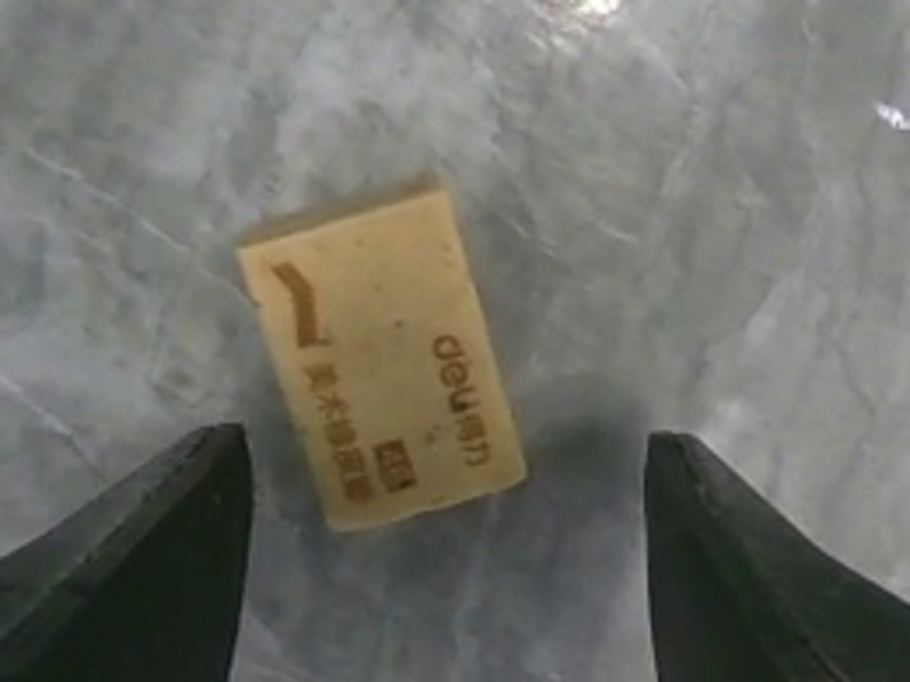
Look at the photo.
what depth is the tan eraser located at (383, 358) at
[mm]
139

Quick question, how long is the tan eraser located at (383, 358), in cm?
3.3

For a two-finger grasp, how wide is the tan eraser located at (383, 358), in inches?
0.8

